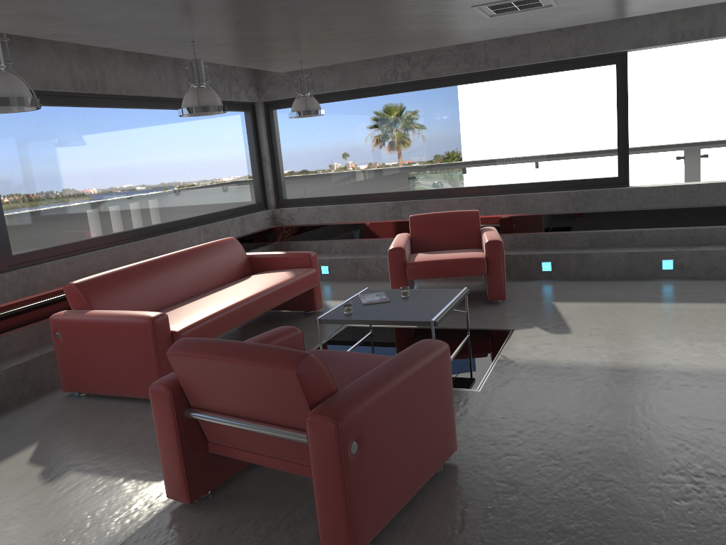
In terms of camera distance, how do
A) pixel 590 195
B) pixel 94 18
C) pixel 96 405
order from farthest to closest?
pixel 590 195 > pixel 96 405 > pixel 94 18

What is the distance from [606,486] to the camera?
9.84ft

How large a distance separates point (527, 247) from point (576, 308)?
1.81 m

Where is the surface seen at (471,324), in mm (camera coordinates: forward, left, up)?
(5821, -1001, -482)

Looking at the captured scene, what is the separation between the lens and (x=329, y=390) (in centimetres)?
270

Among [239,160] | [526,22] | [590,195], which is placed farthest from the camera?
[239,160]

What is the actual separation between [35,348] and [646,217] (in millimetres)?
6371

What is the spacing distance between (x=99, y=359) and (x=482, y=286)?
4259mm

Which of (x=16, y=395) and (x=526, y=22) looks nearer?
(x=16, y=395)

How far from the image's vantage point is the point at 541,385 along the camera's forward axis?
4.26 meters

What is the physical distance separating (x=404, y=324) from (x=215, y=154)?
14.7 ft

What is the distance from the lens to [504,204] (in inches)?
303

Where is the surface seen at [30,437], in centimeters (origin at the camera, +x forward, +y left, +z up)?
(423, 224, -111)

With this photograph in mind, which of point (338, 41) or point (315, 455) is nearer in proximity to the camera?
point (315, 455)

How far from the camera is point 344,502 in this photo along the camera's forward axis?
253cm

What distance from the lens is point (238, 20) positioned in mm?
4379

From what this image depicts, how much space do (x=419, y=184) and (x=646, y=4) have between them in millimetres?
3574

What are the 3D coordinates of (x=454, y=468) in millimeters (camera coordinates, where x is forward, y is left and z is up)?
(3303, -482, -1026)

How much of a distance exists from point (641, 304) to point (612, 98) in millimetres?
2609

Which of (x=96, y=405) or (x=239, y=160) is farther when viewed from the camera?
(x=239, y=160)

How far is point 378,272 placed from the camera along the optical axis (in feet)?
26.7

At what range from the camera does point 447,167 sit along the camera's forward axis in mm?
8076

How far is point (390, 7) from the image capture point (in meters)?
4.44
